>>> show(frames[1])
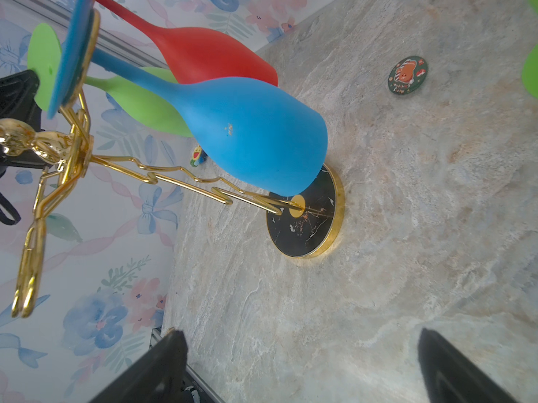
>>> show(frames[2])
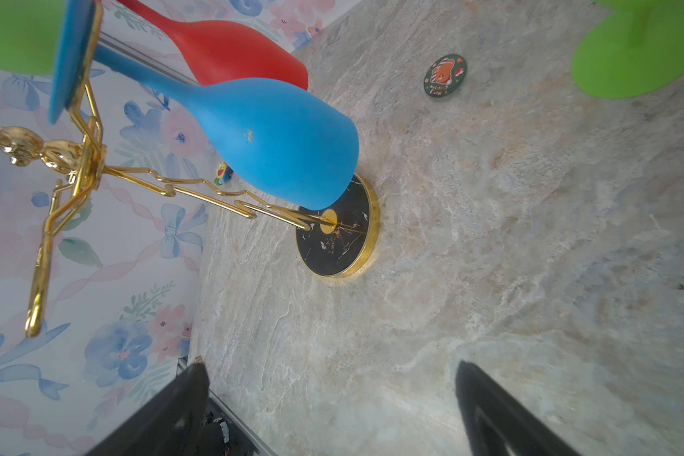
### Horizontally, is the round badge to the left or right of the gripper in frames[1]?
right

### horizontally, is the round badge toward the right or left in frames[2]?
right

